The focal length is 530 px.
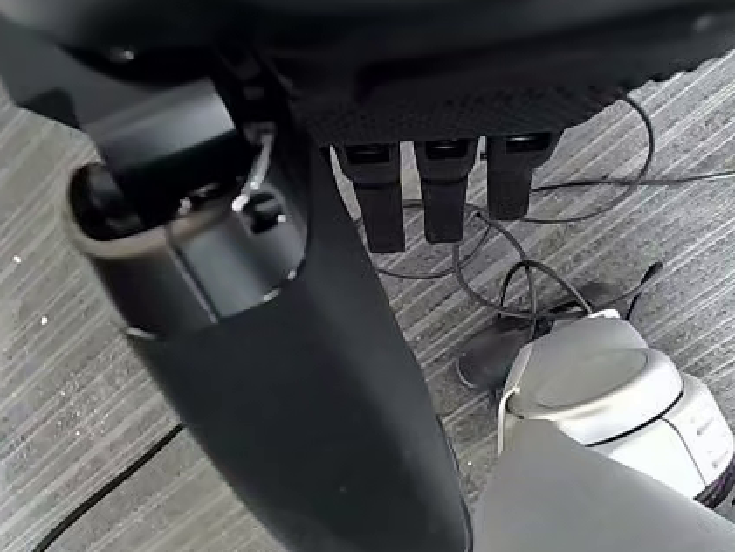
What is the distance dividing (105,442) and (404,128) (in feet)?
2.717

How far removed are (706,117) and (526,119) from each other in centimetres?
59.5

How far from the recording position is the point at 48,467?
79.1cm

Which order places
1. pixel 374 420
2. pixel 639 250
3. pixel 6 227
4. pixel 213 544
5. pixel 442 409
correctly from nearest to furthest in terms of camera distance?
pixel 374 420 → pixel 639 250 → pixel 442 409 → pixel 213 544 → pixel 6 227

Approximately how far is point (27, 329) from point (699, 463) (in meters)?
0.861

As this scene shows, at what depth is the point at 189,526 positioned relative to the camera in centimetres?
71.7

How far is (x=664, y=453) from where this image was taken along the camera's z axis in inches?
9.67

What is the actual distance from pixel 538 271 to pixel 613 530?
451 millimetres

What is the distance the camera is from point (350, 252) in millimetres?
75

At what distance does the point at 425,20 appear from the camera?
51 mm

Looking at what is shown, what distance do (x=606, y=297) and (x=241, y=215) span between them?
57.8 centimetres

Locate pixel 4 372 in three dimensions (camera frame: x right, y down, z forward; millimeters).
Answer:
(-546, 147, 810)

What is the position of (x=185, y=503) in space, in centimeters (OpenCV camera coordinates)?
(-24.8, 31.3, 71.8)

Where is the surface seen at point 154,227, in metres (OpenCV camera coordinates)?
(-0.024, -0.005, 0.061)

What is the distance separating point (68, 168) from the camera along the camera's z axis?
2.524 ft

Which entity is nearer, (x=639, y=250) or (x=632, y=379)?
(x=632, y=379)

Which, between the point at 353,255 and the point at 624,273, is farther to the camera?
the point at 624,273

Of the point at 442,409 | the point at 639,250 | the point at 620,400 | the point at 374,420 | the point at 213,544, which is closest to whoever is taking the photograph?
the point at 374,420

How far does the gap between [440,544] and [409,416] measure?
0.029 m

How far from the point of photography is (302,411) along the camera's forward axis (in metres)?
0.071

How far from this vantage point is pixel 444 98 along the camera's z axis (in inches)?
2.53

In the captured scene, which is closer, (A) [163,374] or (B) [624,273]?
(A) [163,374]

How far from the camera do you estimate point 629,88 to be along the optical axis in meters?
0.063
